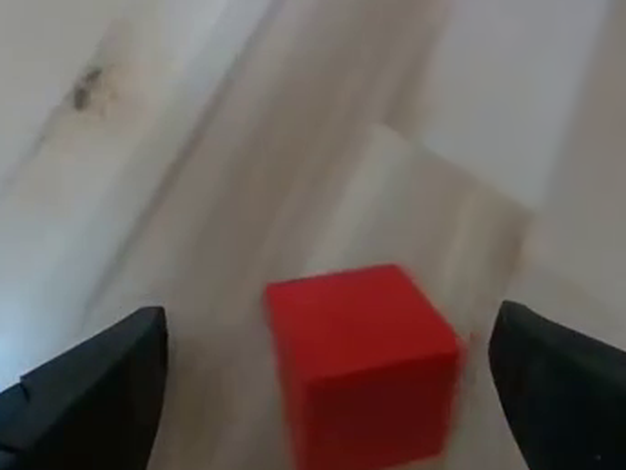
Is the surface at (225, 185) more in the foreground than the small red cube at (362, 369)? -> No.
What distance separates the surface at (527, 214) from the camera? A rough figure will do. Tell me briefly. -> Maybe 0.14 m.
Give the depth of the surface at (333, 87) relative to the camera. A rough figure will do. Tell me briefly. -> Depth: 0.14 m.
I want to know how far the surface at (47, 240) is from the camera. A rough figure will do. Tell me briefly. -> Close to 0.11 m.
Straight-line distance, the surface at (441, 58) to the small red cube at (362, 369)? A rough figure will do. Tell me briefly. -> roughly 0.09 m
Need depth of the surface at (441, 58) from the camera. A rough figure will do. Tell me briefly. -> Close to 0.15 m.
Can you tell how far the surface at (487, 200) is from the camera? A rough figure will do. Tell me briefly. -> It's 0.14 m away.
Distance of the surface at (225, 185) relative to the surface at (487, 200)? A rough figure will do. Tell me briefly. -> Roughly 0.06 m in a straight line.
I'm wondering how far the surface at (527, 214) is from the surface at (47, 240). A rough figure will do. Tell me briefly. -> Around 0.11 m, point to point.
